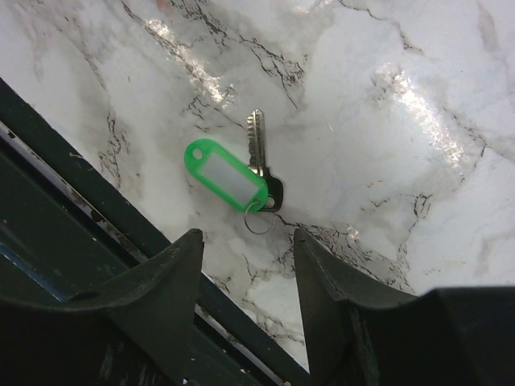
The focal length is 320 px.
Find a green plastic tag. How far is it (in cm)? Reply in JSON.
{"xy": [210, 162], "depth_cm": 16.2}
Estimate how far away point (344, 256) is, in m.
0.175
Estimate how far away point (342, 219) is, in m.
0.166
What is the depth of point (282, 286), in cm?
18.9
